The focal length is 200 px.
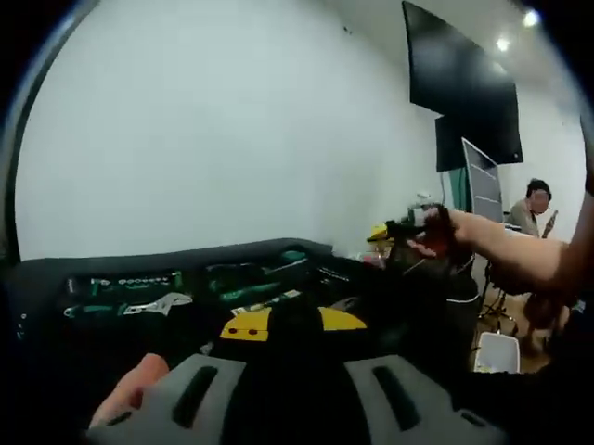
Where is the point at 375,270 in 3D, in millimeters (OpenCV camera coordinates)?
(148, 95, 362)

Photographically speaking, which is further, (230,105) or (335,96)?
(335,96)

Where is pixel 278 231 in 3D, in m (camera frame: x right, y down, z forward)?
(-0.089, 0.037, 0.801)

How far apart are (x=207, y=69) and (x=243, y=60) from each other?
168 mm

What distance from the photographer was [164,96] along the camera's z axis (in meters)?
0.436

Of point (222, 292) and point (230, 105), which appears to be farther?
point (230, 105)

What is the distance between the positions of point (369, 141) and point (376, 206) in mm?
432

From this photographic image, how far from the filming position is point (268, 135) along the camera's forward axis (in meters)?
0.718

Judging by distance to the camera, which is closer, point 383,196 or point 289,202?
point 289,202

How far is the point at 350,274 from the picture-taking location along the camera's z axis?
13.60 inches

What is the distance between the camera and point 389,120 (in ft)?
4.209

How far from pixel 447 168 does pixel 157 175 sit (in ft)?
4.403

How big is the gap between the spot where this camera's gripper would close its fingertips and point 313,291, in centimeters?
16.6

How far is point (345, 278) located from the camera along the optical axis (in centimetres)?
32.9

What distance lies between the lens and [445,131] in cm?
83.4

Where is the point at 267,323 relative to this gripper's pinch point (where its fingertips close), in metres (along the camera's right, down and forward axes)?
(-0.014, -0.001, -0.038)

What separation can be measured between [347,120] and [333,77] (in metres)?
0.285

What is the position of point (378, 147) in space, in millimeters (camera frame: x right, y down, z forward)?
(528, -507, 1203)

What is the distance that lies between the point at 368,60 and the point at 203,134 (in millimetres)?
1413

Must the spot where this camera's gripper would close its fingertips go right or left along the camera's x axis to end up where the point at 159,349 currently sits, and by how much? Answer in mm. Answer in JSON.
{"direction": "left", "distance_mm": 126}

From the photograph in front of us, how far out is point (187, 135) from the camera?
52.3 cm

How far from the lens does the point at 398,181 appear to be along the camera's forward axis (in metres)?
1.419

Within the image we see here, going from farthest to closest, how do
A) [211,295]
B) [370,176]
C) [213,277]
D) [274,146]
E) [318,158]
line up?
[370,176] → [318,158] → [274,146] → [213,277] → [211,295]

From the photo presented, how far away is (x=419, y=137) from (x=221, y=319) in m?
2.256

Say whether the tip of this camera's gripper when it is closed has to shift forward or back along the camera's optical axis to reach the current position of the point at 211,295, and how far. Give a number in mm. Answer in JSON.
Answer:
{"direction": "forward", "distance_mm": 117}

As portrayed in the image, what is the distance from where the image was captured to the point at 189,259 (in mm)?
420

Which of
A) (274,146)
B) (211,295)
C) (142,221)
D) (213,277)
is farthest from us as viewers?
(274,146)
